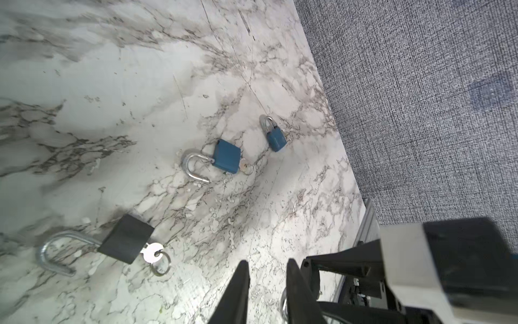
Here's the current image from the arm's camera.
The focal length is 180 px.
**If the blue padlock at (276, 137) is ranked as more distant from the camera than the marble, is that ranking wrong or correct?**
correct

**Which side edge, left or right, would the marble leave the frame through if it took the longest horizontal path out?**
right

**If the image were flipped horizontally, which would be further left, the marble or the blue padlock?**
the blue padlock

**Would the camera flash's light be stronger by the time it reached the marble than at the blue padlock?**
yes

